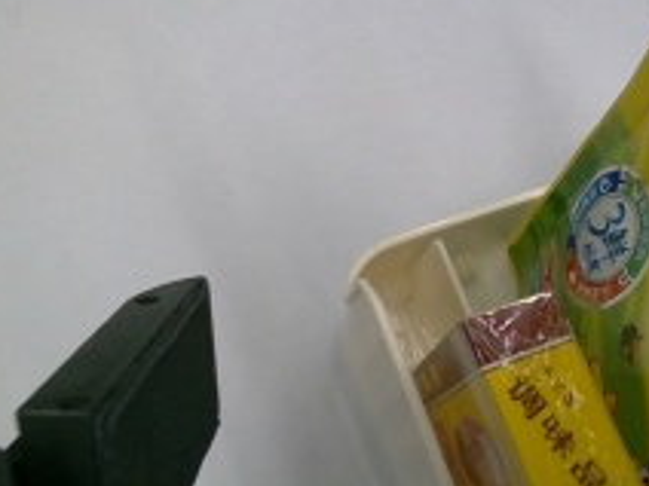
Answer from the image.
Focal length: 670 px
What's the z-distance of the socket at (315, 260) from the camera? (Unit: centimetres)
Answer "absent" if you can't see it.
absent
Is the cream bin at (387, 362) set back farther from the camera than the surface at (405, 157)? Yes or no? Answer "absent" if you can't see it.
No
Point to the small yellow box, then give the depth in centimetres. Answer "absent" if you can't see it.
(540, 435), 13.4 centimetres
